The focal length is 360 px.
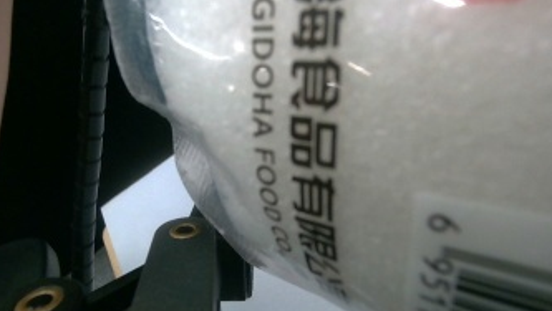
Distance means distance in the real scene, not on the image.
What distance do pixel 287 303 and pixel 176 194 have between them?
6.63 inches

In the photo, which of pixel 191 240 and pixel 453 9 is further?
pixel 191 240

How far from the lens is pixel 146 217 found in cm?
34.6

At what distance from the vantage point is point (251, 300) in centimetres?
24.2

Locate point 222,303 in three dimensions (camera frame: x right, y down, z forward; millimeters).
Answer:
(-36, 102, 248)

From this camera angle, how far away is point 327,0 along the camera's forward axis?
1.85 inches

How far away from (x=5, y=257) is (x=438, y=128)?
28.7 cm

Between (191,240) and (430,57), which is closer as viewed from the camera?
(430,57)

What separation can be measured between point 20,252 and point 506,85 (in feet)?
0.960

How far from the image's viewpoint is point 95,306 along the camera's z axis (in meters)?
0.075

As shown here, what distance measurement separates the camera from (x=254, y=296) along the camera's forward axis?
242mm

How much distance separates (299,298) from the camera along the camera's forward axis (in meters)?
0.229

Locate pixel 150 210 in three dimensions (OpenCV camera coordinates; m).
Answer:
(-0.122, 0.054, 0.350)

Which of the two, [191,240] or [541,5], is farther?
[191,240]

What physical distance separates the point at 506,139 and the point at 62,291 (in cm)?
8.0

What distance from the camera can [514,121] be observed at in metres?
0.041

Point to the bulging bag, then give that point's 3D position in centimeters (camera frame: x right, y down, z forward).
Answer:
(423,121), at (1.9, -0.4, 4.5)

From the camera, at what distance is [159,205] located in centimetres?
34.9
